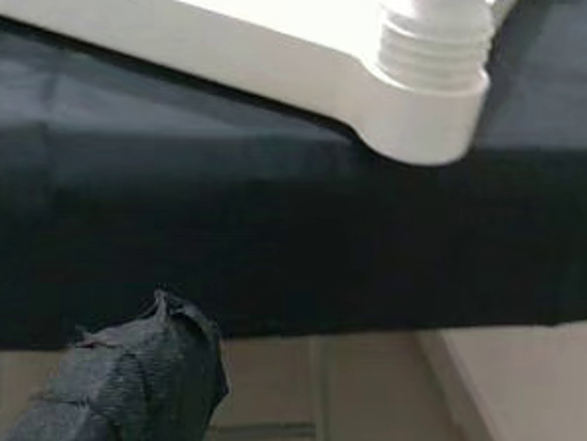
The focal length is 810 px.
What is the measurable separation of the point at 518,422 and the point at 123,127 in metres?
0.685

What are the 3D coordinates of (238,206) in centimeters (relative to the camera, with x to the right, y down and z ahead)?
(-2.4, -0.6, 36.5)

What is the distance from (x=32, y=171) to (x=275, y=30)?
0.378 feet

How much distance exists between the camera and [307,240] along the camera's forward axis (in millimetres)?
380

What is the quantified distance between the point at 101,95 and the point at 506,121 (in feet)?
0.629

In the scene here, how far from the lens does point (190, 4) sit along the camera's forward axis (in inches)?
13.77

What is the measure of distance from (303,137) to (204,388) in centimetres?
26.1

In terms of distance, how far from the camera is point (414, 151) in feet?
1.122

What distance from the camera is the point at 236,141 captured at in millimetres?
353

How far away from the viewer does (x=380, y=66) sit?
0.325 meters

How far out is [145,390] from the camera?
8.4 cm

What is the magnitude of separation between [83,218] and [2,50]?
0.298 ft

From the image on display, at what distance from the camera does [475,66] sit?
0.323 m

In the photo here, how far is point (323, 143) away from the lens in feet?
1.168

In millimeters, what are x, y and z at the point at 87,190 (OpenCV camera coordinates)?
(-85, -12, 354)

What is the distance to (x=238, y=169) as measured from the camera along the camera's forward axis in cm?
35.6

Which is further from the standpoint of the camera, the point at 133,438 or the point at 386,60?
the point at 386,60

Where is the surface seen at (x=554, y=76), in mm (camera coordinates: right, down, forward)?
(153, -85, 462)

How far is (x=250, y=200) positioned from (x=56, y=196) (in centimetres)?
8.0
